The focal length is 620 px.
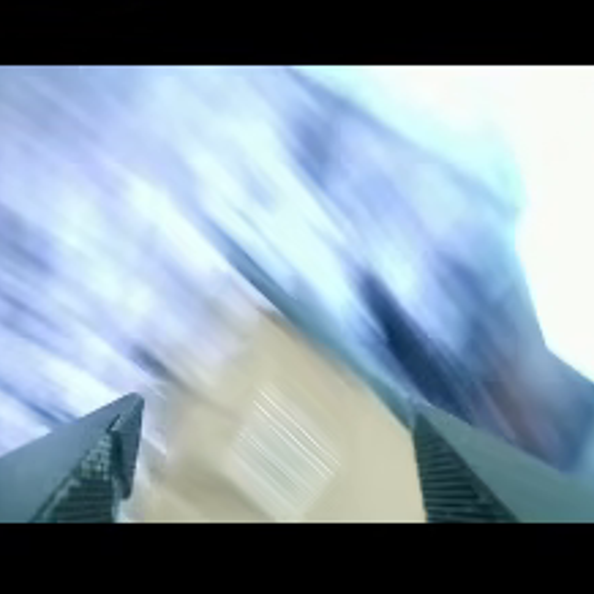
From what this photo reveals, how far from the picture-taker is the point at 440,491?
14.5 centimetres

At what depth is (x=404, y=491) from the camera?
42.8cm

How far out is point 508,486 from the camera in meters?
0.115

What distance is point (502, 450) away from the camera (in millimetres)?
131

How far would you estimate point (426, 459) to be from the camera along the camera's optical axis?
6.03 inches

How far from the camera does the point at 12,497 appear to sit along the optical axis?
0.334ft

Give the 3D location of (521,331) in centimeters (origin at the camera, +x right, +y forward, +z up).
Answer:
(15.6, 44.7, -2.4)

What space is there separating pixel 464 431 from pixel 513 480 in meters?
0.026

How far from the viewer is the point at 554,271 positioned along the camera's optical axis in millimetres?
451

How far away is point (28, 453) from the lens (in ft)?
0.392

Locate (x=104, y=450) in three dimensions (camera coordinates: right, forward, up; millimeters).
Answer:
(-43, 135, -34)

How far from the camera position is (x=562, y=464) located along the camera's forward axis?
42.8 centimetres

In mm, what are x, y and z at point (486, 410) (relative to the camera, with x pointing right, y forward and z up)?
(131, 441, -79)
